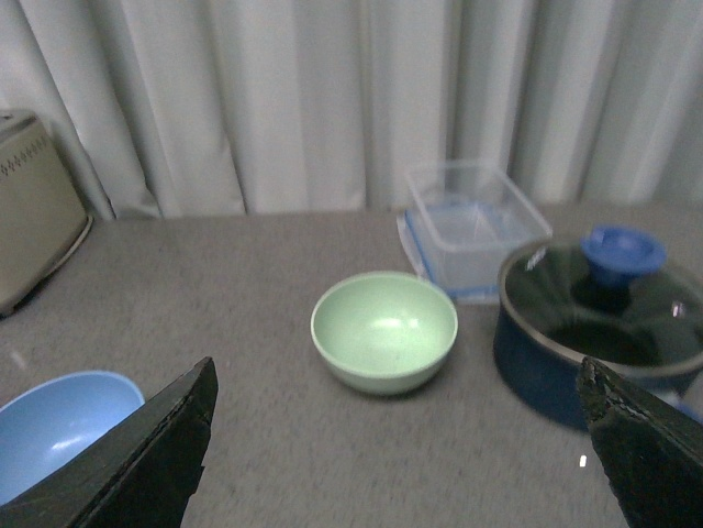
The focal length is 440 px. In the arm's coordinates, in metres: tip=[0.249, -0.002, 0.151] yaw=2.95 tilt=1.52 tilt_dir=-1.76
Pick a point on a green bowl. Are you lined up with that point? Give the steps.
Green bowl: pixel (381, 325)
Where the gripper would land if it went straight down: below the picture
Gap right in the picture ≈ 0.008 m
Gap up in the picture ≈ 0.282 m
Picture right, in the arm's axes = (cos(yaw), sin(yaw)) = (cos(2.95), sin(2.95)) = (-0.982, 0.190)
Picture up, in the arm's axes = (-sin(yaw), cos(yaw)) = (-0.190, -0.982)
Move = gap right × picture right + gap up × picture up = 0.008 × (-0.982, 0.190) + 0.282 × (-0.190, -0.982) = (-0.061, -0.275) m
Goal = tip + move = (0.249, -0.002) + (-0.061, -0.275) = (0.188, -0.277) m
Distance to move = √((-0.061)² + (-0.275)²) = 0.282 m
Lined up (within 0.02 m)? 0.282 ≥ 0.02, so no
